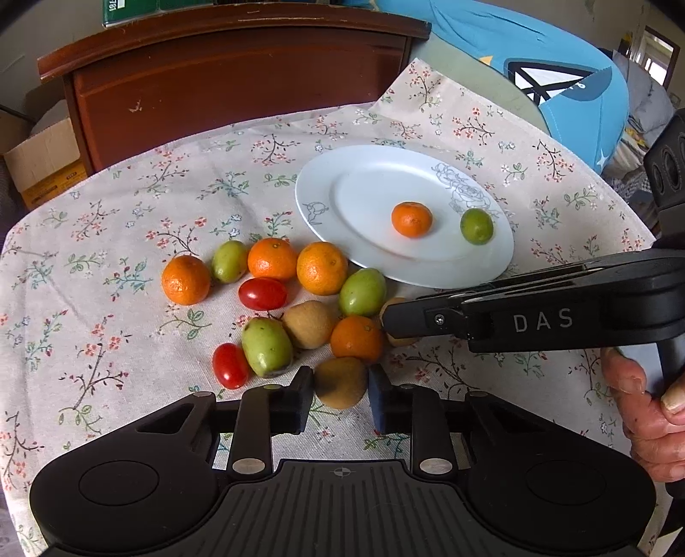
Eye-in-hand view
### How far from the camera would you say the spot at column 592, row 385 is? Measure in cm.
18.9 centimetres

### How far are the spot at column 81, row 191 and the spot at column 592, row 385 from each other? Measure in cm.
51.1 centimetres

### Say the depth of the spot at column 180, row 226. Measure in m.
0.232 metres

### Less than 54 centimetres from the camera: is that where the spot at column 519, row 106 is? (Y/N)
Y

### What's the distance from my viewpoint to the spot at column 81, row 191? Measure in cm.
24.1 centimetres

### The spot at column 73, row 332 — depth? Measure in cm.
16.2 centimetres

